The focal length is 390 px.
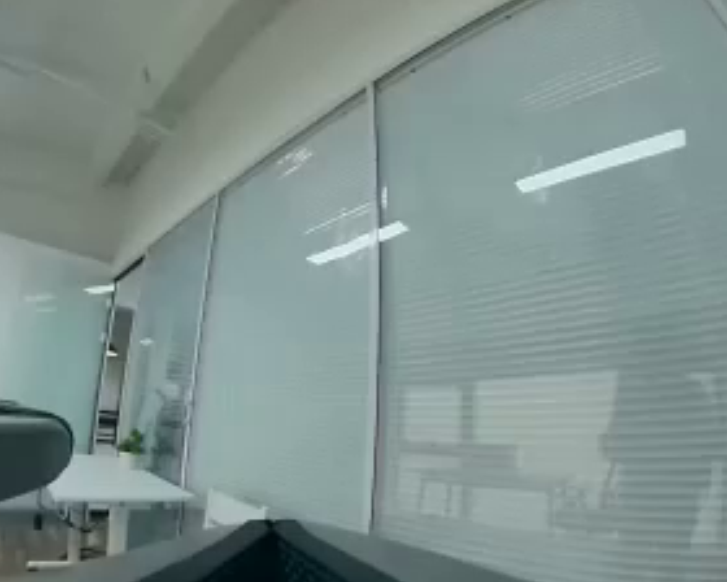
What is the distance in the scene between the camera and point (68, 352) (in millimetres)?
2681

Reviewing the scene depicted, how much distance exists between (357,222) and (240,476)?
1.006 metres

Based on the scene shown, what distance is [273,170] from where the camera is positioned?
1.696m

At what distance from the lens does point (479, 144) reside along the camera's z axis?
1056mm

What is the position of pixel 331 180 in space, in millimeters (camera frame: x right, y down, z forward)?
(-111, -402, 1417)

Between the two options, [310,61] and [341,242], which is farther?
[310,61]

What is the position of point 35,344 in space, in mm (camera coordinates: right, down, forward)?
(-2653, 382, 2486)

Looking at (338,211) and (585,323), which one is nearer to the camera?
(585,323)

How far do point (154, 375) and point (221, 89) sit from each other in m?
1.900

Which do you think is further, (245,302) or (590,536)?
(245,302)

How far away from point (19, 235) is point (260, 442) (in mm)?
3039

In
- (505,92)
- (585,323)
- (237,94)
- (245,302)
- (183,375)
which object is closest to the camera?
(585,323)

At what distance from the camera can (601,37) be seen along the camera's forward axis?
88.6 cm

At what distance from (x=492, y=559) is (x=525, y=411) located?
0.327 meters

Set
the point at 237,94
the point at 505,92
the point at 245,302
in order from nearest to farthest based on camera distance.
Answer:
the point at 505,92 → the point at 245,302 → the point at 237,94

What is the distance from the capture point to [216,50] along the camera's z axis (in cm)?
229.5

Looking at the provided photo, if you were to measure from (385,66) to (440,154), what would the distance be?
0.482 meters

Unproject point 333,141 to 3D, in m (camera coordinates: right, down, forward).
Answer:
(-0.102, -0.571, 1.472)

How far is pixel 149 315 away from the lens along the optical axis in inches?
88.45

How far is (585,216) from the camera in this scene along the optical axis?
2.732 feet

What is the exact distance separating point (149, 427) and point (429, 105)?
2044 mm

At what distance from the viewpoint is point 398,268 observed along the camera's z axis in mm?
1123

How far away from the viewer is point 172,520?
1.503m
